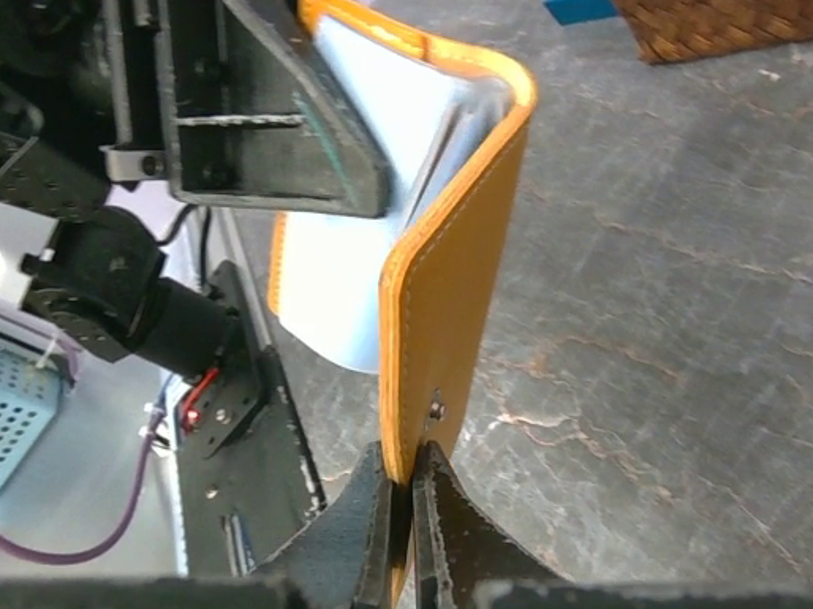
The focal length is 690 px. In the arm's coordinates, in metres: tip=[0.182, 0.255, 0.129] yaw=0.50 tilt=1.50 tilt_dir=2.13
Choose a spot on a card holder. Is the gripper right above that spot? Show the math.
Card holder: pixel (437, 280)
Where the gripper would land: (657, 581)
Error right in the picture ≈ 0.040 m (measured parallel to the ground, though from here the point appears left of the landing spot)
Error up in the picture ≈ 0.001 m
Picture right, in the arm's axes = (cos(yaw), sin(yaw)) = (cos(0.50), sin(0.50)) = (0.878, 0.479)
Picture up, in the arm's axes = (-sin(yaw), cos(yaw)) = (-0.479, 0.878)
Move = error right × picture right + error up × picture up = 0.040 × (0.878, 0.479) + 0.001 × (-0.479, 0.878) = (0.035, 0.020) m
Target = tip + move = (0.182, 0.255) + (0.035, 0.020) = (0.217, 0.275) m
Length of the move = √(0.035² + 0.020²) = 0.040 m
Lined up (within 0.02 m)? 0.040 ≥ 0.02, so no
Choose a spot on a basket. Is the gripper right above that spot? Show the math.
Basket: pixel (688, 27)
Where the gripper would land: (657, 581)
Error right in the picture ≈ 0.072 m
Error up in the picture ≈ 0.221 m
Picture right, in the arm's axes = (cos(yaw), sin(yaw)) = (cos(0.50), sin(0.50)) = (0.878, 0.479)
Picture up, in the arm's axes = (-sin(yaw), cos(yaw)) = (-0.479, 0.878)
Move = error right × picture right + error up × picture up = 0.072 × (0.878, 0.479) + 0.221 × (-0.479, 0.878) = (-0.043, 0.229) m
Target = tip + move = (0.182, 0.255) + (-0.043, 0.229) = (0.139, 0.484) m
Length of the move = √((-0.043)² + 0.229²) = 0.233 m
Lined up (within 0.02 m)? 0.233 ≥ 0.02, so no
